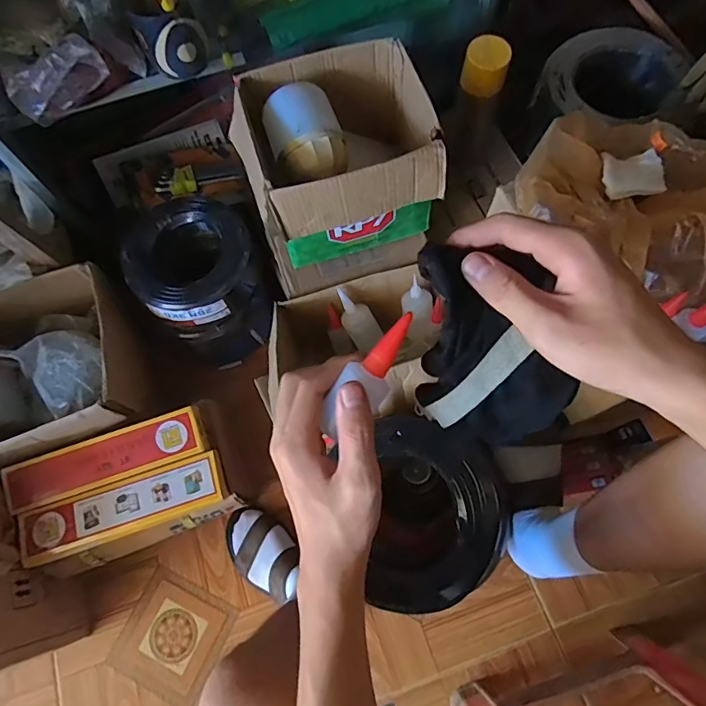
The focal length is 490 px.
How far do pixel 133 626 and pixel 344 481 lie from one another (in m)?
0.748

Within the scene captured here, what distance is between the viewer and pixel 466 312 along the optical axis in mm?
287

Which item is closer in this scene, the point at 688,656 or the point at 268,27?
the point at 268,27

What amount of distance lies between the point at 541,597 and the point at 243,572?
0.502 m

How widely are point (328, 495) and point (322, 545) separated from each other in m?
0.036

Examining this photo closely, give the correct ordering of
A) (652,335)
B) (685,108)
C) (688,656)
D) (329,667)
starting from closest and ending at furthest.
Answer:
(652,335) → (329,667) → (685,108) → (688,656)

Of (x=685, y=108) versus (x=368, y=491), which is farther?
(x=685, y=108)

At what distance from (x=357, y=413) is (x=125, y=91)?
0.697 meters

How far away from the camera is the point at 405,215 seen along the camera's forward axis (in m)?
0.712

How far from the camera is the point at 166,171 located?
38.22 inches

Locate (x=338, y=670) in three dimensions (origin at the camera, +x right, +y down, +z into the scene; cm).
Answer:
(-0.8, 18.8, 28.9)

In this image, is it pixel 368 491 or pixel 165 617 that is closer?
pixel 368 491

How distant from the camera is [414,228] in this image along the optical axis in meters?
0.755

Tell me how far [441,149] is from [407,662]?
77.7 centimetres

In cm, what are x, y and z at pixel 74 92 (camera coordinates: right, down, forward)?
(-37.5, -35.1, 65.5)

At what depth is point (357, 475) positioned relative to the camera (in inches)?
11.46

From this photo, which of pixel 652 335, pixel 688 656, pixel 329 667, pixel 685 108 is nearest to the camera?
pixel 652 335

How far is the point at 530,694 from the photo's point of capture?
68.0 cm

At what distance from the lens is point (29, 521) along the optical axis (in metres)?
0.726

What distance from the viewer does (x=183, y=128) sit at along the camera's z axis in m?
1.000

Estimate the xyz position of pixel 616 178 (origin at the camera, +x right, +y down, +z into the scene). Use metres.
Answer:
(0.278, -0.184, 0.514)

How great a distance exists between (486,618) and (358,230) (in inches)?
25.92

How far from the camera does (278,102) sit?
632 mm
